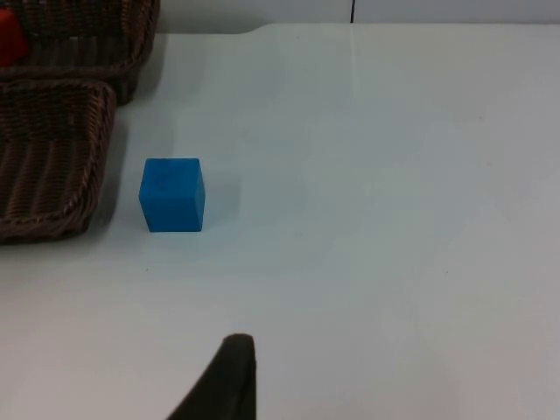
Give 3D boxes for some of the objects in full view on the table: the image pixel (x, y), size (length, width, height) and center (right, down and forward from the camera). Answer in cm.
- blue cube: [172, 195]; [5.2, 4.9, 5.0]; [-9.6, -1.1, 49.5] cm

